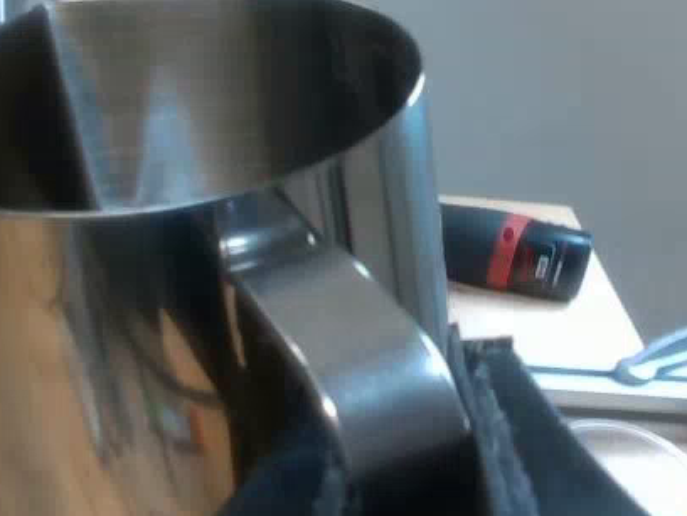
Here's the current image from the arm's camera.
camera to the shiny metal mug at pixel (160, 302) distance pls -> That's 11.5 cm.
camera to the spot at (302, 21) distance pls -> That's 17.3 cm.
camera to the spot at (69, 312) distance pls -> That's 11.6 cm.
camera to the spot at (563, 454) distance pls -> That's 8.6 cm.
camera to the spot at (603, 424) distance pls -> That's 53.5 cm.
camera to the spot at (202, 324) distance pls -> That's 11.6 cm.
